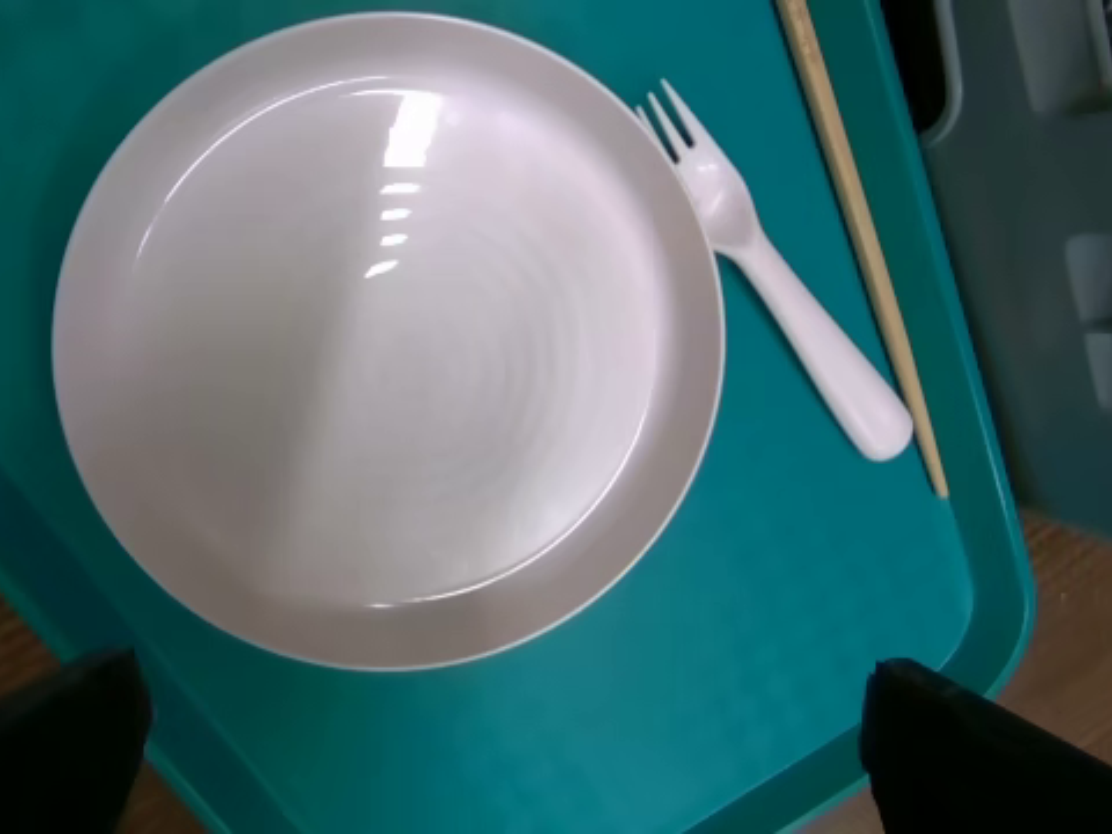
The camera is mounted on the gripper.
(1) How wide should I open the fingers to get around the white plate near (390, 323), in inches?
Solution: 7.2
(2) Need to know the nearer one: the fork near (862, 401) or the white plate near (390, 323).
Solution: white plate
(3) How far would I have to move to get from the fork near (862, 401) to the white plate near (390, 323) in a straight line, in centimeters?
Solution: 16.4
